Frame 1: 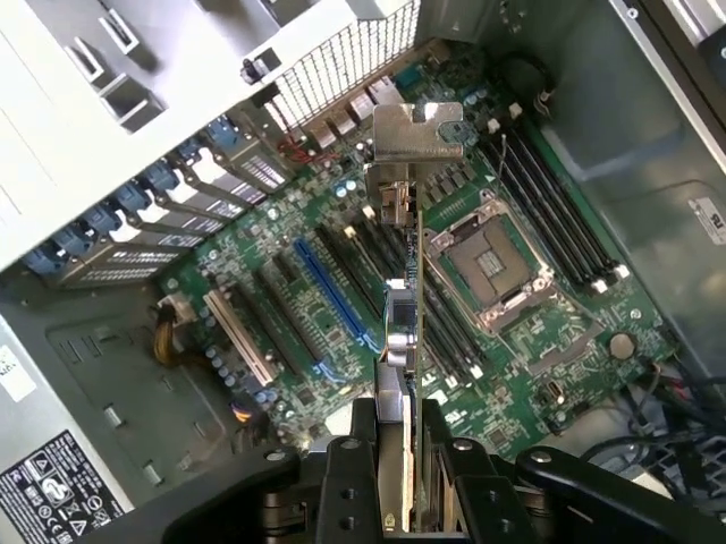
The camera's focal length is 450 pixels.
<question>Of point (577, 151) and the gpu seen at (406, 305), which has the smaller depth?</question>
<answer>the gpu seen at (406, 305)</answer>
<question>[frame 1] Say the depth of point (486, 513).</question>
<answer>76 mm</answer>
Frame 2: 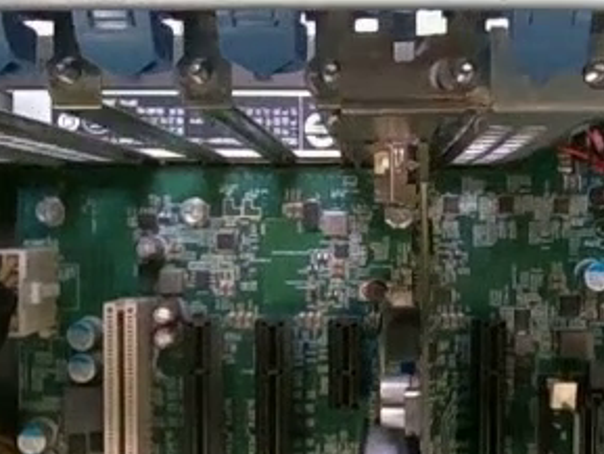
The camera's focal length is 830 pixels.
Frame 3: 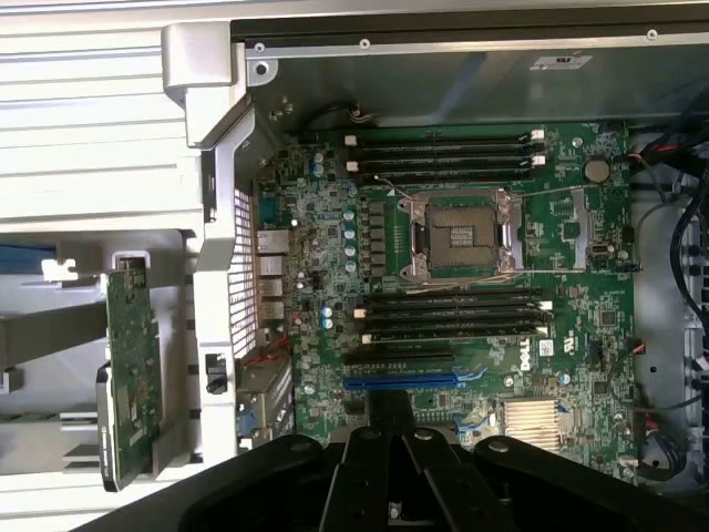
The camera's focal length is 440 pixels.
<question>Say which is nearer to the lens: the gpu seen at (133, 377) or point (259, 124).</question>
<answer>point (259, 124)</answer>
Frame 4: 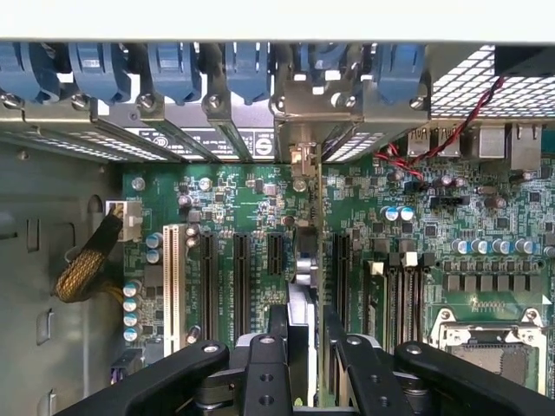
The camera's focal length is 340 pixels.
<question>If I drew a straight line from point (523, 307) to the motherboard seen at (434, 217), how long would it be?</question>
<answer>82 mm</answer>
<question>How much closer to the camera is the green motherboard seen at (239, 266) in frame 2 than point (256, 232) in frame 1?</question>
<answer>119 mm</answer>
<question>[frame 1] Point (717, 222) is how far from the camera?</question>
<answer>239 mm</answer>
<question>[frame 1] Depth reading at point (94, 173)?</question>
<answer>208 mm</answer>
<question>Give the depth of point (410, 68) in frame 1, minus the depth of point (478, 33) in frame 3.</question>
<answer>136 mm</answer>
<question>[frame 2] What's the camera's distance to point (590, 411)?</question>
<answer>224 mm</answer>
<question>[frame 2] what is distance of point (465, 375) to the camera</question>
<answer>232 mm</answer>
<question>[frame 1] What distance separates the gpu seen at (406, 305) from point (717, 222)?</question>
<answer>205 mm</answer>
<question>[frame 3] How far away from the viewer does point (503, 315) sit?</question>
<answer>352 mm</answer>
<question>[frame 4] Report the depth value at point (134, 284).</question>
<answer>208 mm</answer>
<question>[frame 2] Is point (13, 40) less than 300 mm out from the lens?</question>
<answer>yep</answer>
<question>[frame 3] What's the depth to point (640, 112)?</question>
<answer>334 mm</answer>
